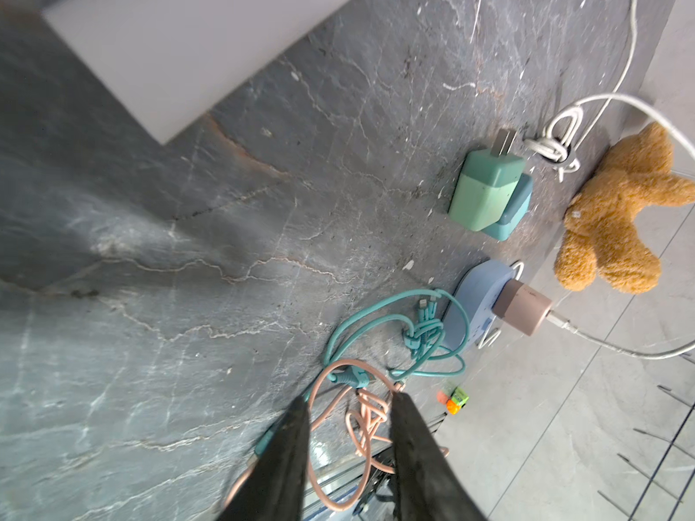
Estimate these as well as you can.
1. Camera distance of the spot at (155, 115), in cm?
~5.6 centimeters
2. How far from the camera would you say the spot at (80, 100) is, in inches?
~2.5 inches
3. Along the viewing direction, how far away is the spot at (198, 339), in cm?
~11.7 centimeters
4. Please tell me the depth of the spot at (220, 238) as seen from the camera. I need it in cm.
~10.2 centimeters
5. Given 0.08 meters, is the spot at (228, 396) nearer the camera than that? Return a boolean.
false
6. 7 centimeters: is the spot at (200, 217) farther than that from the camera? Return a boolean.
true
